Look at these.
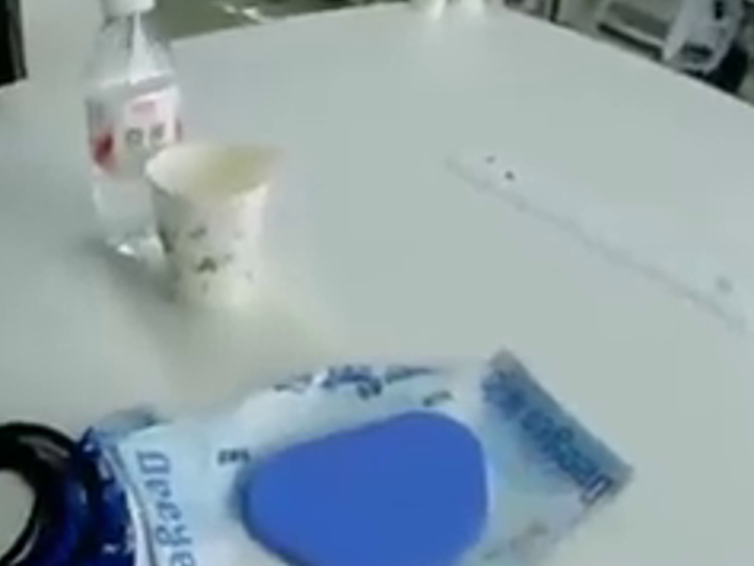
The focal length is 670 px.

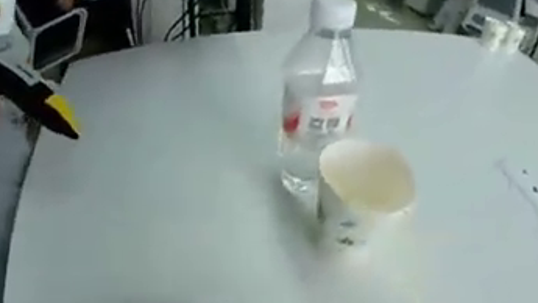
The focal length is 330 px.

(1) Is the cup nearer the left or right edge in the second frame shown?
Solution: right
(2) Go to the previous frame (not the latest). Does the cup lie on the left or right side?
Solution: left
